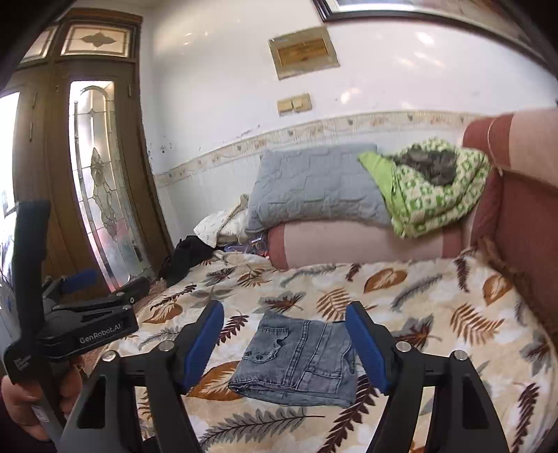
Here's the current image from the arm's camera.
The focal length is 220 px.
deeper object, the point at (120, 351) vs the point at (285, 250):
The point at (285, 250).
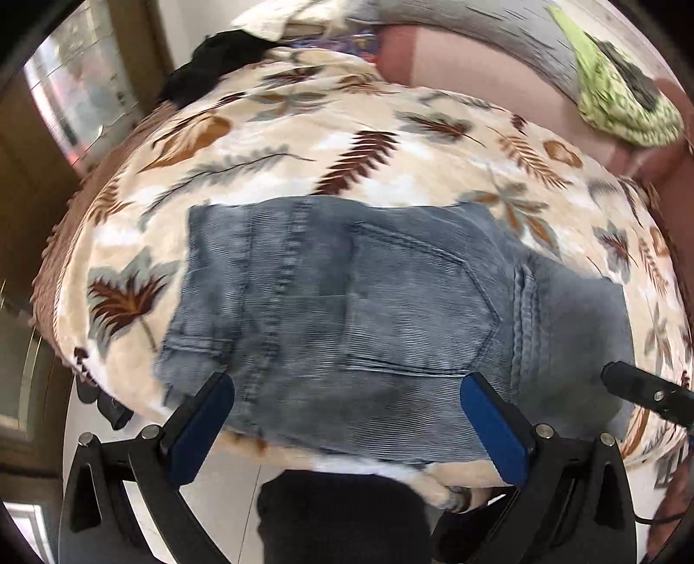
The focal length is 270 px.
deeper object, the point at (499, 106) vs the point at (187, 152):
The point at (499, 106).
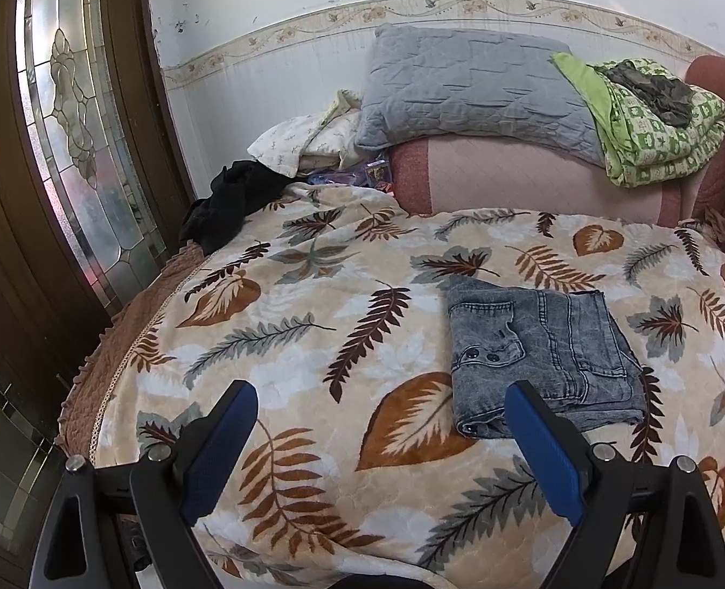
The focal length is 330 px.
deeper object, the point at (382, 186) vs the point at (192, 185):
The point at (192, 185).
